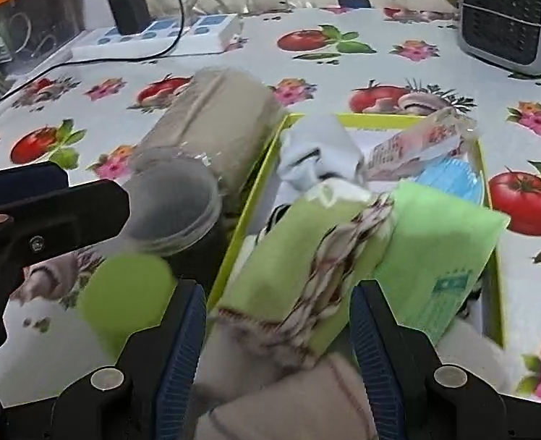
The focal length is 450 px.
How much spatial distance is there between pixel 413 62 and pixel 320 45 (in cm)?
12.2

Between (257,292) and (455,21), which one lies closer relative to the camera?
(257,292)

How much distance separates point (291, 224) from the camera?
0.759 feet

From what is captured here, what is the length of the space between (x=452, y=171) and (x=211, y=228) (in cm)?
15.7

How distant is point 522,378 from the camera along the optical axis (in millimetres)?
203

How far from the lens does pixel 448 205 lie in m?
0.235

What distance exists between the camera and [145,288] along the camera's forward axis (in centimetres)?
21.5

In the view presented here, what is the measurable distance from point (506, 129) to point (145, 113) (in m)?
0.363

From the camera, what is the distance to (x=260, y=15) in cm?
60.9

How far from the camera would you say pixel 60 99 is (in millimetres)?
526

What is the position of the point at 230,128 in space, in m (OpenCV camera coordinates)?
(-0.029, -0.065, 0.312)

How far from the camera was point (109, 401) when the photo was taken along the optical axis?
0.243 ft

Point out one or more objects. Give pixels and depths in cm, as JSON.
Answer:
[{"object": "folded green cloth", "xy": [436, 246], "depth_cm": 22.5}, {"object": "yellow-green tray", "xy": [250, 213], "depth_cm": 28.4}, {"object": "rolled green towel", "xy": [277, 266], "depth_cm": 21.0}]

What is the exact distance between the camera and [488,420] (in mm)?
66

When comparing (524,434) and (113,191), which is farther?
(113,191)

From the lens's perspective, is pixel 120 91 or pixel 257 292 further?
pixel 120 91

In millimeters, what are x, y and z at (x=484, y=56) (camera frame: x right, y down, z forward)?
(238, -177, 428)

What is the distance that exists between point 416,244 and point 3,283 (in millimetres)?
199
